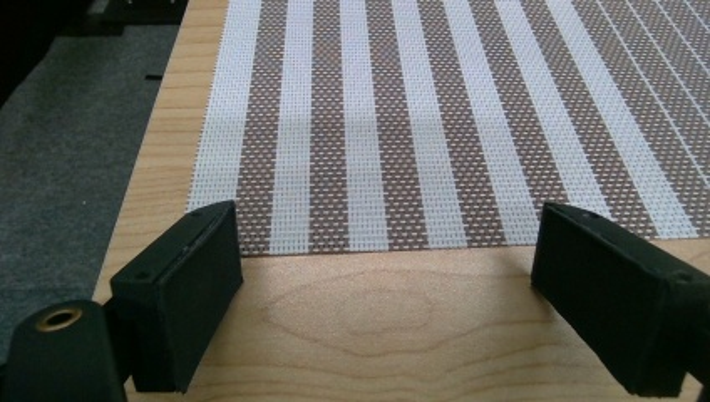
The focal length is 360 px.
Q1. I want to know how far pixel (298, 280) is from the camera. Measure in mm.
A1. 100

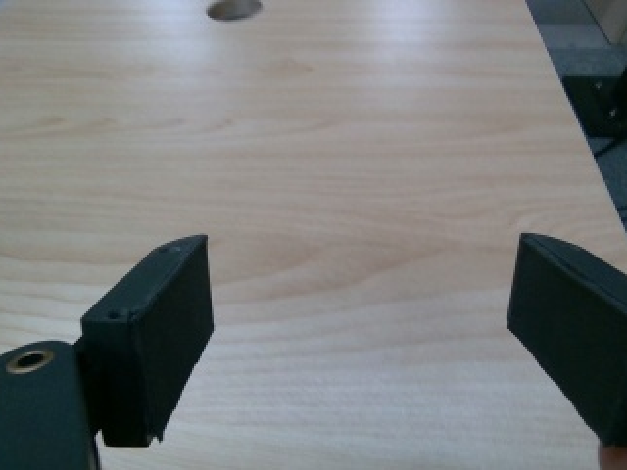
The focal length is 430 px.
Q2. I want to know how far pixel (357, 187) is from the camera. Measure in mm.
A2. 233

